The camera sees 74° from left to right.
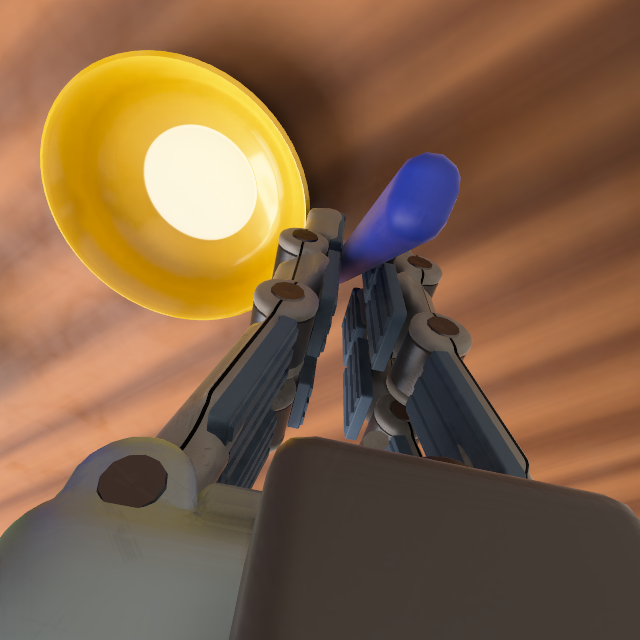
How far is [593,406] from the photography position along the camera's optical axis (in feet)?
0.804

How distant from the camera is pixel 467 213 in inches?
7.42

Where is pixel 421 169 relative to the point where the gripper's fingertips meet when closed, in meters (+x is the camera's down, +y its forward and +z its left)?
(-0.014, -0.089, -0.006)

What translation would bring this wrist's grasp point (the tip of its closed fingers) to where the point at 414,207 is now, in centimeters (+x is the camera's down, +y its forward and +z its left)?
(-0.8, -8.9, -0.5)

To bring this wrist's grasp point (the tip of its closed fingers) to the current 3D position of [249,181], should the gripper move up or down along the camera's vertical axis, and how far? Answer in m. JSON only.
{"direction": "up", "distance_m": 0.051}

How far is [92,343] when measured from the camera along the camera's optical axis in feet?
0.798

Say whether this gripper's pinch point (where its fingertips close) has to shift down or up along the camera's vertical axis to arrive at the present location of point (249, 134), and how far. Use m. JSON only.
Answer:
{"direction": "up", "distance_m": 0.065}

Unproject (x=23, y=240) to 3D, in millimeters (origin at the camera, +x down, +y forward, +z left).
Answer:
(-40, 210, 147)

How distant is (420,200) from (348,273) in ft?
0.246

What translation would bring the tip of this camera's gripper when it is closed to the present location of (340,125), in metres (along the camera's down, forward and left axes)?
(-0.072, 0.023, 0.000)

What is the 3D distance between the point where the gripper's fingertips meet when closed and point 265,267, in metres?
0.051

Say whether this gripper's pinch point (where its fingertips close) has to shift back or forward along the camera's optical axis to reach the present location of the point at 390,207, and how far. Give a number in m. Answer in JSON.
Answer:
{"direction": "back", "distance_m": 0.087}

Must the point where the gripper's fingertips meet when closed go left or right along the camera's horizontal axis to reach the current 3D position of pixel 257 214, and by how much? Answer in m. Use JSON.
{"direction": "left", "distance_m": 0.036}

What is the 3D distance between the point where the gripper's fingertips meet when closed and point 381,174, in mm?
66

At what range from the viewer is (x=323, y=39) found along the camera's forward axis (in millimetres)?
157

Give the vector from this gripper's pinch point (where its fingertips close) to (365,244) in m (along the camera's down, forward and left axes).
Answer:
(-0.008, -0.063, -0.001)

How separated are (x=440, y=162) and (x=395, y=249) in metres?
0.017

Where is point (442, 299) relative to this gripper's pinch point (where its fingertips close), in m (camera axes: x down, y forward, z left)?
(-0.003, 0.064, -0.054)

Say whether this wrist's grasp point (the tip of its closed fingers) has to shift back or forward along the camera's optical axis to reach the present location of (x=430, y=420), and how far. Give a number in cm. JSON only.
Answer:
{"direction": "back", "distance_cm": 6.0}
